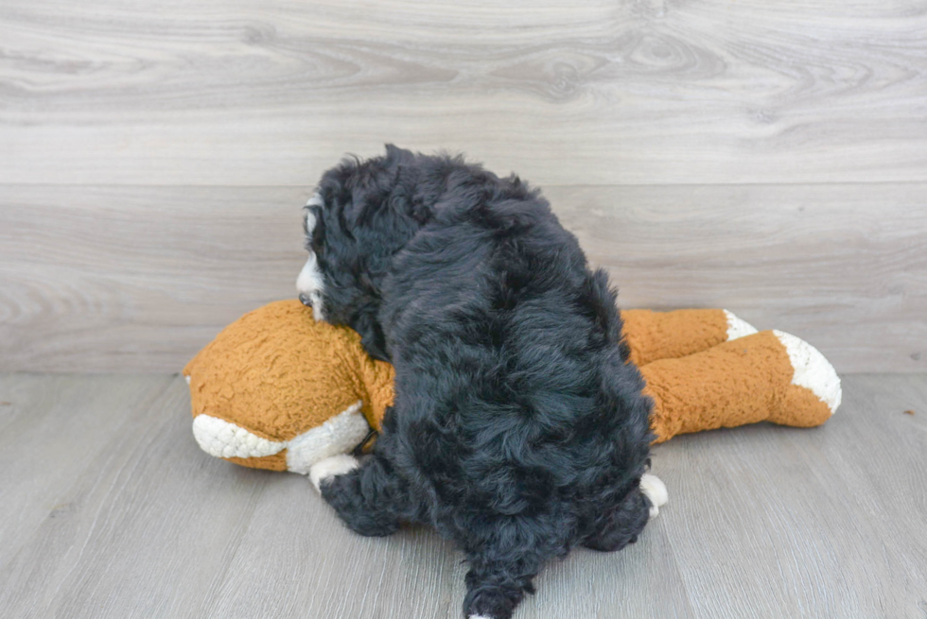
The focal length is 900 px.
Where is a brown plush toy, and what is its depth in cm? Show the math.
Location: (349, 390)
Opposite edges: (193, 390), (831, 371)
Apparent size = √((831 - 193)² + (390 - 371)²) = 638 px
Physical size ≈ 55.0 cm
Depth = focal length · physical size / apparent size = 900 · 55.0 / 638 = 77.6 cm
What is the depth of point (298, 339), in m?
0.760
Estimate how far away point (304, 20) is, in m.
0.839
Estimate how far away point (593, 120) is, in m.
0.862
